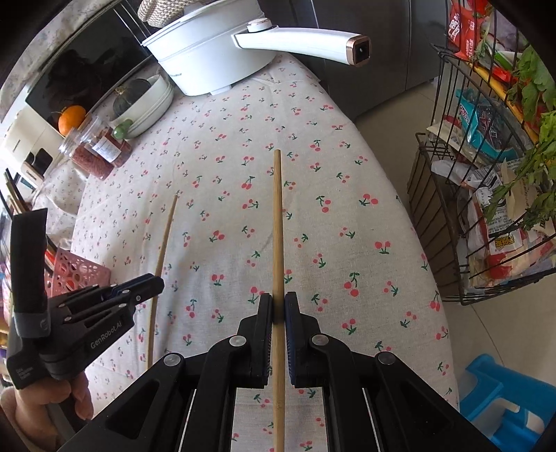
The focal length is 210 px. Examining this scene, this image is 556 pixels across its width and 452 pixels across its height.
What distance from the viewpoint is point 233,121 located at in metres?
0.27

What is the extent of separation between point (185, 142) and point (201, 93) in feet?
0.42

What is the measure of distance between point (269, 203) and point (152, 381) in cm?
18.1

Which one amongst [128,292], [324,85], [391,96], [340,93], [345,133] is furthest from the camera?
[391,96]

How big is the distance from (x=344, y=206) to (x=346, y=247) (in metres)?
0.04

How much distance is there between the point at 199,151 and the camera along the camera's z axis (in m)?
0.27

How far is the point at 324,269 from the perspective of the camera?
0.17m

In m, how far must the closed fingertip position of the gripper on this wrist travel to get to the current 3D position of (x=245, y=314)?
0.06

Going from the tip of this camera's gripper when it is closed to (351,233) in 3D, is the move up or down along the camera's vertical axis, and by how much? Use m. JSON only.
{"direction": "up", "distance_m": 0.046}

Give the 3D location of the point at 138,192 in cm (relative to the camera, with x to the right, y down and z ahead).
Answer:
(-22.7, -8.4, 28.3)

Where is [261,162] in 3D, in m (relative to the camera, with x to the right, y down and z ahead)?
(-0.021, -0.092, 0.229)

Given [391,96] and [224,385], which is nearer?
[224,385]

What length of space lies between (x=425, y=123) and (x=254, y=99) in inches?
24.60

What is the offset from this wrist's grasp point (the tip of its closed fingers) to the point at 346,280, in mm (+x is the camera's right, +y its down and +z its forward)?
(51, -8, 32)

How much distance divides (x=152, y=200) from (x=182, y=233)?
3.75 inches

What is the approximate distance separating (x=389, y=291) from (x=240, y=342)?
125 mm

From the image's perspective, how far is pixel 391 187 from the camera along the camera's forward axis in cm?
17.9

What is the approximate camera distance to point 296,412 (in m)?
0.13

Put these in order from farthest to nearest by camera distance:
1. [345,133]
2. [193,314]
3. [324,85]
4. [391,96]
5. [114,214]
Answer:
[391,96] → [324,85] → [114,214] → [345,133] → [193,314]

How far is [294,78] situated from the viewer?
276 millimetres

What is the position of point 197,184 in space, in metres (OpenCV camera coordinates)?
(-0.102, -0.074, 0.246)

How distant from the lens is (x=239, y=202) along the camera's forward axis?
0.714 ft

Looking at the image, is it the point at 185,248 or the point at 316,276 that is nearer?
the point at 316,276

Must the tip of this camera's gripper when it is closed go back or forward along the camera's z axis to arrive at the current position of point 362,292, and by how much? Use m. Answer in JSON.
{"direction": "forward", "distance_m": 0.025}

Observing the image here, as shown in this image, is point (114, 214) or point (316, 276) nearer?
point (316, 276)

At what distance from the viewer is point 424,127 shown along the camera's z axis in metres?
0.52

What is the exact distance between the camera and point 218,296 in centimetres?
18.8
